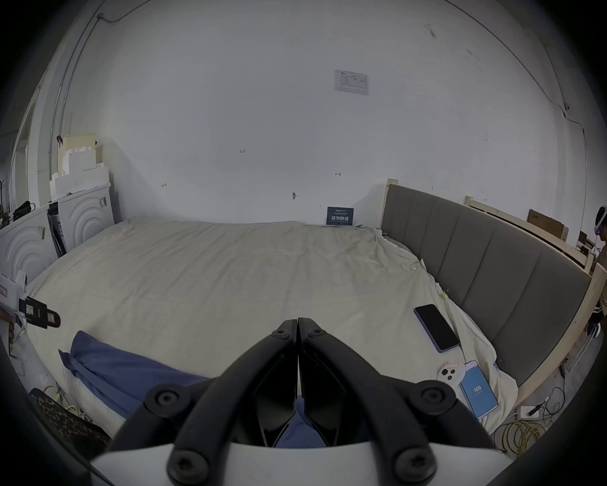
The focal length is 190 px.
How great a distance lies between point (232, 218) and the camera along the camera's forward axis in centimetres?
121.7

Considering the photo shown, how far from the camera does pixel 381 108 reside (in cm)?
94.2

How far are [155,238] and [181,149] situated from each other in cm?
65.8

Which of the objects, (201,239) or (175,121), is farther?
(175,121)

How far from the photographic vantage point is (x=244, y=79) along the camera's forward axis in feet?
2.806

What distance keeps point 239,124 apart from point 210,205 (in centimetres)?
57.8

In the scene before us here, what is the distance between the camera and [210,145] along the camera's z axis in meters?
1.020

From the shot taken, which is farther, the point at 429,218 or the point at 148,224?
the point at 148,224

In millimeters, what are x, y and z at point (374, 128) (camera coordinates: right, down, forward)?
(459, -728, 1000)

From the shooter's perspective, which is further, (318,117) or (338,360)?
(318,117)

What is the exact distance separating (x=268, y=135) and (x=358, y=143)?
0.563 m

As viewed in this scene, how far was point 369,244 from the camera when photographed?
87.3 centimetres

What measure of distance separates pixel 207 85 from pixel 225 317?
138.4cm

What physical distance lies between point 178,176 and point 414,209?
1.471 m

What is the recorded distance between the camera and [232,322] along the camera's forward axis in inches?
16.68

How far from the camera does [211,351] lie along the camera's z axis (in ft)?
1.102

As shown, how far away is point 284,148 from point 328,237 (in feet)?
1.993

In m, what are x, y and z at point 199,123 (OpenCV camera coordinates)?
(-0.695, -0.792, 0.956)

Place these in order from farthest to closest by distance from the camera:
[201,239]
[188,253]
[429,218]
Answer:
[201,239] > [188,253] > [429,218]

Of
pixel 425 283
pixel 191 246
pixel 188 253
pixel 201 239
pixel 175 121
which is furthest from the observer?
pixel 175 121

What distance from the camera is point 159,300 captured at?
0.435 meters

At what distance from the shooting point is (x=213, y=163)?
1.070m

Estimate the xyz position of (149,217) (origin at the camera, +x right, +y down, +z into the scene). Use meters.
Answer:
(-1.259, -0.199, 1.192)
